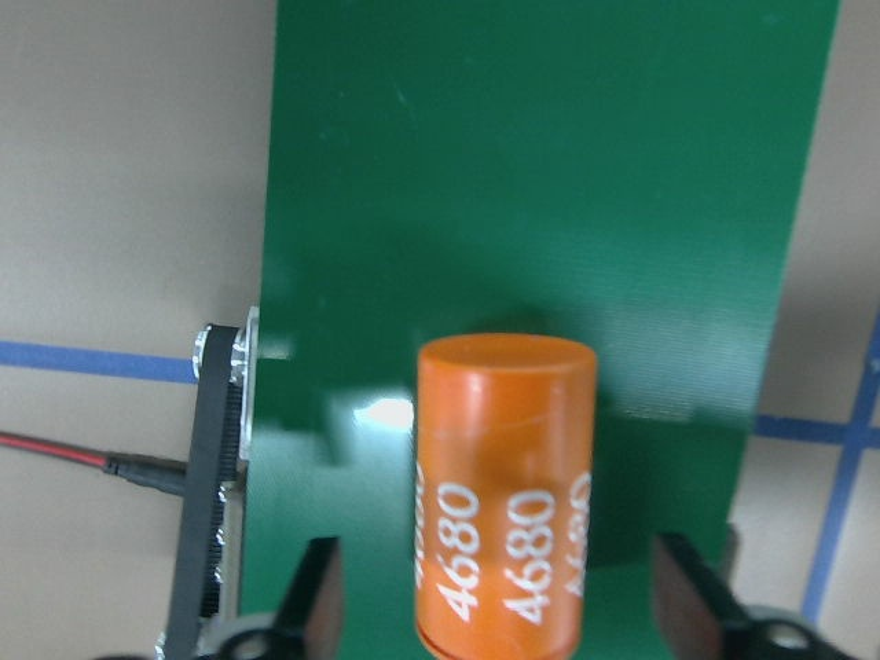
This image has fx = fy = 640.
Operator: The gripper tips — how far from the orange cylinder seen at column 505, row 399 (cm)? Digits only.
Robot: 4.5
